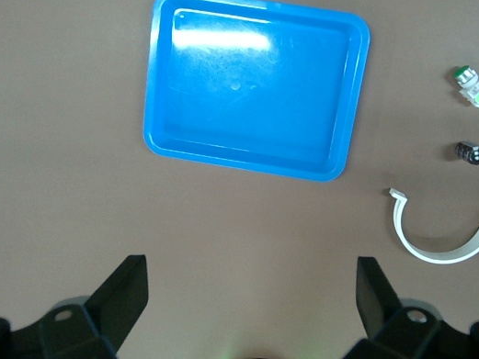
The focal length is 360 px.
> Could a parallel gripper set to 80 centimetres close around the blue tray? True or false?
True
> Estimate the distance between the camera and the capacitor near 472,152. Use cm.
The range from the camera to the capacitor near 472,152 is 54.1 centimetres.
> Depth to the blue tray, please. Use cm.
The camera sees the blue tray at a depth of 58.2 centimetres.
